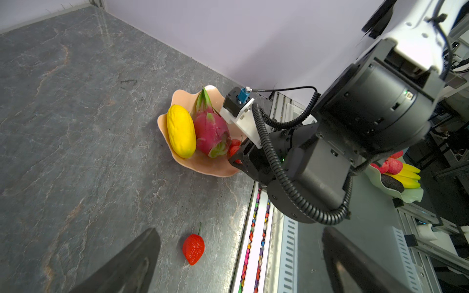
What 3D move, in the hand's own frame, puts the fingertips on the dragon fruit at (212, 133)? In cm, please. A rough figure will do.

5 left, 5 down, 26 forward

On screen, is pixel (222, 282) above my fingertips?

no

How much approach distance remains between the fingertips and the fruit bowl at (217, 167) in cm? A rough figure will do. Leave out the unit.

25

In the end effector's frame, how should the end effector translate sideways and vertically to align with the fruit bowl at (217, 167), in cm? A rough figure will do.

4 left, 12 down

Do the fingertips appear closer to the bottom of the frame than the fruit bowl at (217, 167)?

yes

